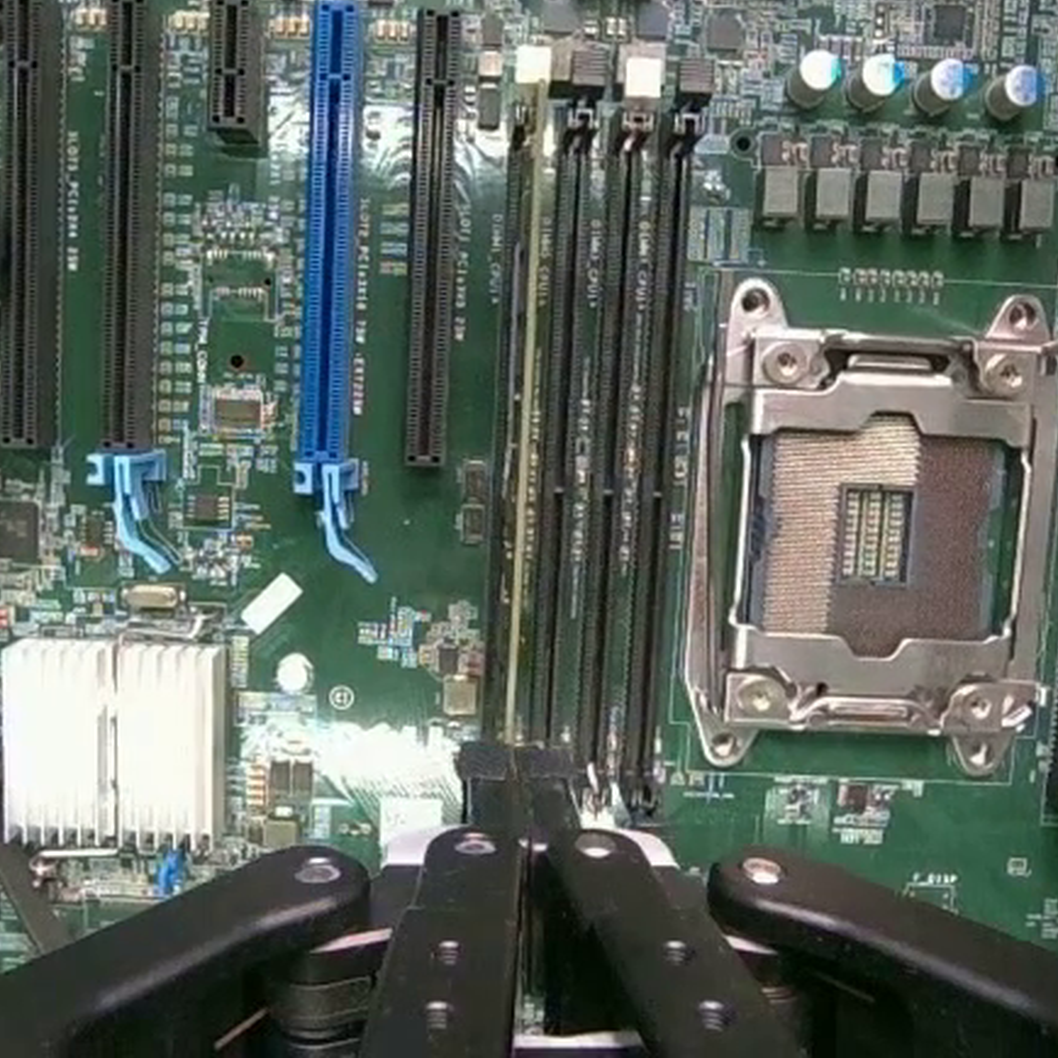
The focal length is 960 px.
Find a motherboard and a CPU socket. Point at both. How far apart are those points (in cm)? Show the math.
Motherboard: pixel (544, 471), depth ≈ 19.9 cm
CPU socket: pixel (873, 605), depth ≈ 20.1 cm
Offset in the image plane ≈ 7.5 cm
Depth offset = 20.1 − 19.9 = 0.2 cm
Distance = √(offset in the image plane² + depth offset²) = √(7.5² + 0.2²) = 7.5 cm
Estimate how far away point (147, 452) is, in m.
0.197
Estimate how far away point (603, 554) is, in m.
0.200
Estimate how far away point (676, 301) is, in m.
0.196
